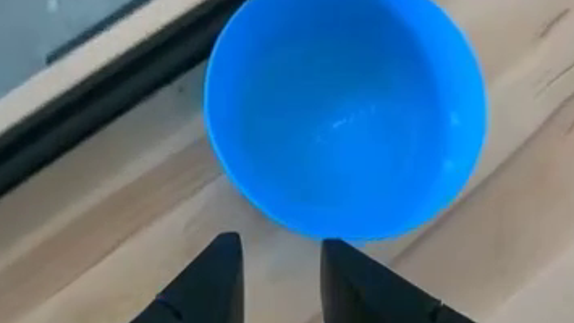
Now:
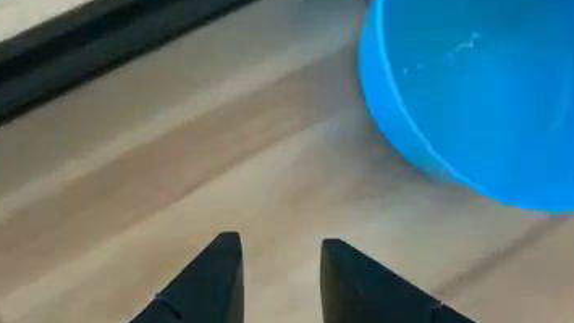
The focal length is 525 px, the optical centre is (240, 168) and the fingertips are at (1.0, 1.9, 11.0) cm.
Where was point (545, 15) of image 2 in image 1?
[380, 74]
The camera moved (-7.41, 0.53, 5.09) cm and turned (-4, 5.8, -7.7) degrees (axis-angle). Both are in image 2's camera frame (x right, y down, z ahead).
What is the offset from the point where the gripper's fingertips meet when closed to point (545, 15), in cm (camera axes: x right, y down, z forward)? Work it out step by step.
Same point in image 1: (380, 74)
Lens distortion: small
Without the rotation = (380, 74) rotated by (4, -5.8, 7.7) degrees = (340, 54)
Parallax in x = 340 - 545 = -205 px
Pixels from centre = 340 - 240 = 100 px
Depth = (focal length · move right - pixels from centre · move ahead) / parallax = (525 · (-7.41) - 100 · 5.09) / (-205) = (-3890.25 - 509) / (-205) = -4399.25 / (-205) = 21.5 cm
Right of the camera = (x - centre x) · depth / focal length = (545 - 240) · 21.5 / 525 = 12.5 cm
Down from the camera = (y - centre y) · depth / focal length = (15 - 168) · 21.5 / 525 = -6.3 cm
From the fingertips = (right, down, depth) - fingertips = (12.5, -6.3, 21.5) - (1.0, 1.9, 11.0) = (11.5, -8.2, 10.5) cm
Would closing now pinch that exact spot? no
